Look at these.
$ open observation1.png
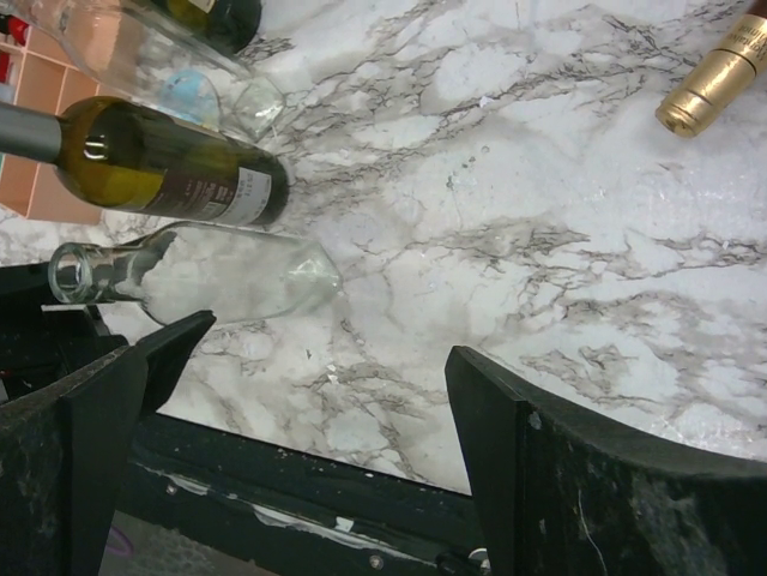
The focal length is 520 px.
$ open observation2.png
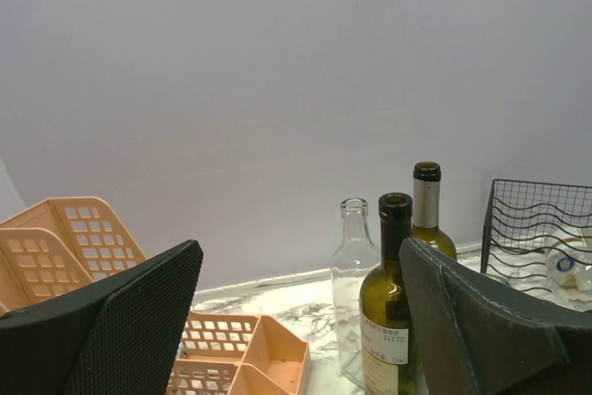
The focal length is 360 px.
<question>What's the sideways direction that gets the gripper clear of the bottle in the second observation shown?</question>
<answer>Left.</answer>
